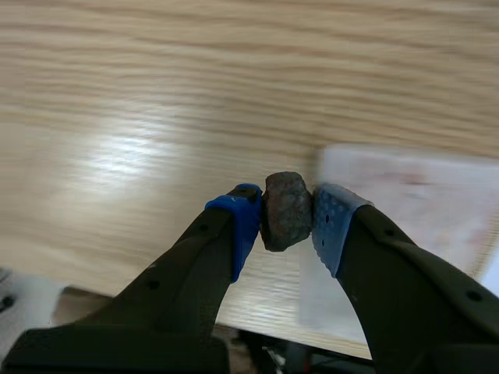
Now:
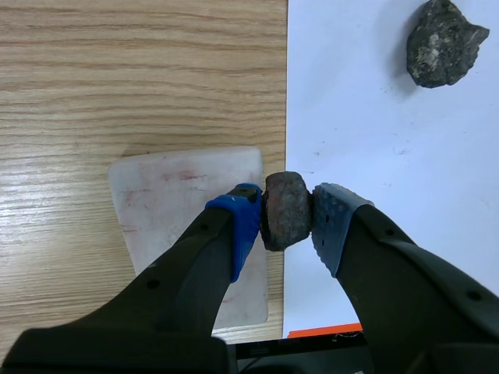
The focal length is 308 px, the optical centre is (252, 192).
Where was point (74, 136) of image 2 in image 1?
[291, 110]
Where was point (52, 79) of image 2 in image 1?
[293, 44]
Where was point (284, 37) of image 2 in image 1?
out of view
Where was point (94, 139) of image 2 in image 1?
[311, 117]
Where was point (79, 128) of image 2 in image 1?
[299, 102]
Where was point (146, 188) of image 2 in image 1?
[359, 186]
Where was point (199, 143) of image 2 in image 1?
[430, 146]
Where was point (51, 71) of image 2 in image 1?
[296, 34]
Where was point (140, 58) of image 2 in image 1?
[406, 33]
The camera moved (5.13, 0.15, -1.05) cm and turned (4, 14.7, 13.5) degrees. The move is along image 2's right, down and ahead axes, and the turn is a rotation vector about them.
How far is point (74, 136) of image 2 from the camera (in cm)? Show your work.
Same point in image 1: (291, 110)
Lens distortion: small
With the camera's turn undone = (291, 110) rotated by (-4, -14.7, -13.5) degrees = (195, 135)
Shift in x = 195 - 74 = 121 px
Pixels from centre = 195 - 252 = -57 px
Depth = (focal length × move right - pixels from centre × move ahead) / shift = (308 × 5.13 - (-57) × (-1.05)) / 121 = (1580.04 - 59.85) / 121 = 1520.19 / 121 = 12.6 cm
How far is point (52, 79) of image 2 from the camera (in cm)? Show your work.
Same point in image 1: (293, 44)
Lens distortion: small
With the camera's turn undone = (293, 44) rotated by (-4, -14.7, -13.5) degrees = (181, 72)
Shift in x = 181 - 52 = 129 px
Pixels from centre = 181 - 252 = -71 px
Depth = (focal length × move right - pixels from centre × move ahead) / shift = (308 × 5.13 - (-71) × (-1.05)) / 129 = (1580.04 - 74.55) / 129 = 1505.49 / 129 = 11.7 cm
